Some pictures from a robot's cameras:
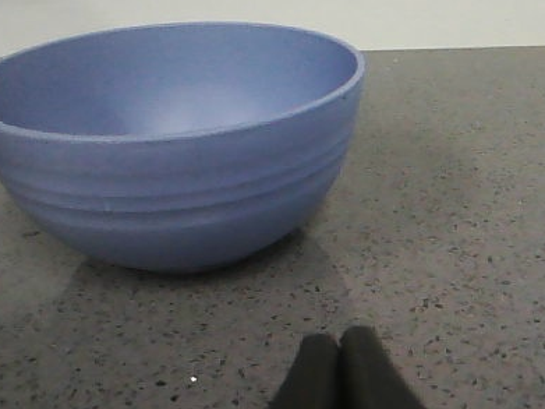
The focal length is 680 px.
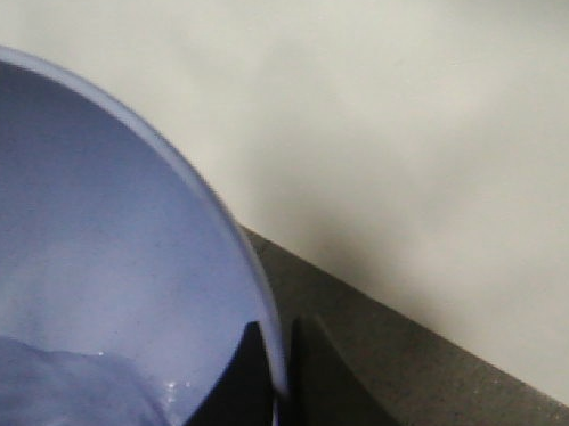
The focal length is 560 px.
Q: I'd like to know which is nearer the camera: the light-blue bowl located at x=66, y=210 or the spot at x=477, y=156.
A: light-blue bowl located at x=66, y=210
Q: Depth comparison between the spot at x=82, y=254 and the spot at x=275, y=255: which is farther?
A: spot at x=275, y=255
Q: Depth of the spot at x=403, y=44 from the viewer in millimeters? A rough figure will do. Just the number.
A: 289
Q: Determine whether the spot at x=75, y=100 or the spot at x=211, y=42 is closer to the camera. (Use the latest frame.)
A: spot at x=75, y=100
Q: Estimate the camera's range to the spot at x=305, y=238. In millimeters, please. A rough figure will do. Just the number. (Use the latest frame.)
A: 431
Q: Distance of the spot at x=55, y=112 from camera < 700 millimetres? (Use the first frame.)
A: yes
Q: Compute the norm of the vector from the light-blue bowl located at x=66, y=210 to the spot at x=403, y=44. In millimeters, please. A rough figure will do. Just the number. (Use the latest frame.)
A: 202
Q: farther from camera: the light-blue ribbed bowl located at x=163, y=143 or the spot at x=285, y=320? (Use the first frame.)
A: spot at x=285, y=320
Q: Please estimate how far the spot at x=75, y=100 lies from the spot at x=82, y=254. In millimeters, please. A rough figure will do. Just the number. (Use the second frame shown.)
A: 46
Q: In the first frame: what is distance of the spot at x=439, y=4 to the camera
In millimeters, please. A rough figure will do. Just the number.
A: 555
